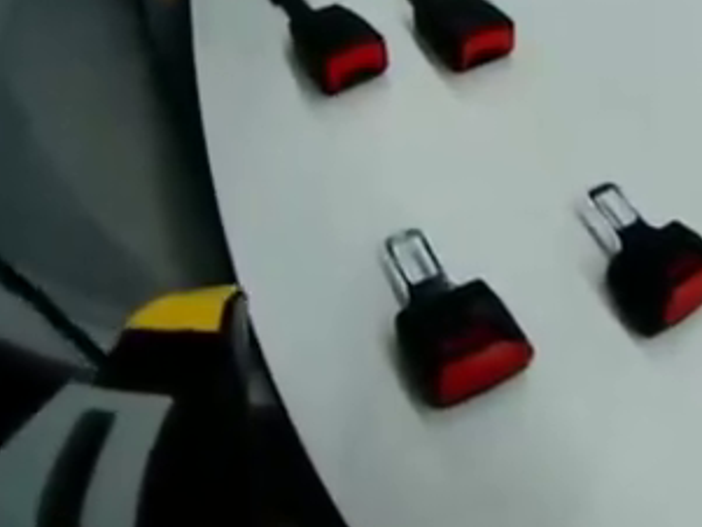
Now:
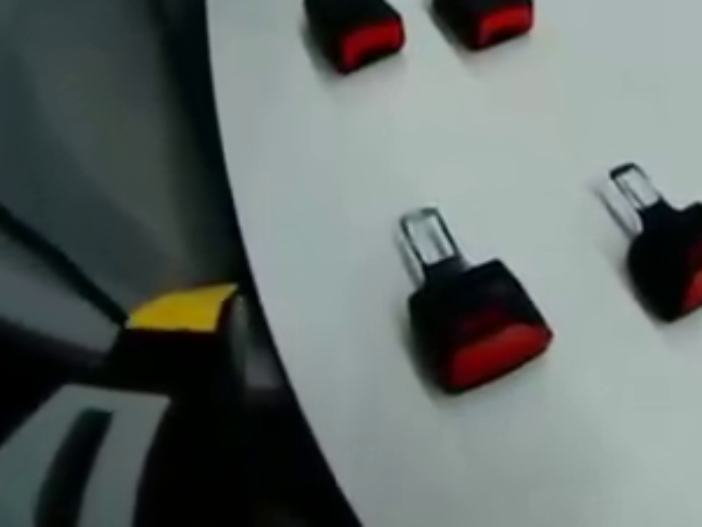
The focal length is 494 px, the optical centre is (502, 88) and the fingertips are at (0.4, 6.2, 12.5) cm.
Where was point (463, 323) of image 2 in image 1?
[449, 340]
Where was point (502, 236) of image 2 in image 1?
[485, 256]
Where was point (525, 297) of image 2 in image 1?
[507, 314]
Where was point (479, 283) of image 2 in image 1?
[463, 301]
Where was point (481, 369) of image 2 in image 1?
[467, 384]
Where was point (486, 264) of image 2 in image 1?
[469, 283]
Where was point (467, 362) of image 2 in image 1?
[453, 378]
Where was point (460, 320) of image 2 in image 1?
[445, 338]
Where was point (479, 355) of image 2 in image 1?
[465, 371]
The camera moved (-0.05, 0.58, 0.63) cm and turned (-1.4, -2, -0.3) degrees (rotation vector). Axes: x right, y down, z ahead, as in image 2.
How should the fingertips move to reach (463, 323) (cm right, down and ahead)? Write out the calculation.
In image 1: (449, 340)
Lens distortion: too large to triangulate
Depth ≈ 17.9 cm
Right of the camera ≈ -1.5 cm
Down from the camera ≈ 9.3 cm
Offset = (right, down, depth) - fingertips = (-1.5, 9.3, 17.9) - (0.4, 6.2, 12.5) = (-1.9, 3.1, 5.4) cm
If I closed now, would that point be between the fingertips? no
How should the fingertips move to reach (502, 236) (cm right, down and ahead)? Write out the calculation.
In image 1: (485, 256)
Lens distortion: small
With the camera's turn undone = (485, 256) rotated by (1.4, 2, 0.3) degrees = (501, 242)
Parallax in y = 242 - 236 = 6 px, too small to triangulate
Depth ≈ 23.8 cm
Right of the camera ≈ 0.0 cm
Down from the camera ≈ 7.4 cm
Offset = (right, down, depth) - fingertips = (0.0, 7.4, 23.8) - (0.4, 6.2, 12.5) = (-0.4, 1.2, 11.3) cm
If I closed now, would that point be between the fingertips? no
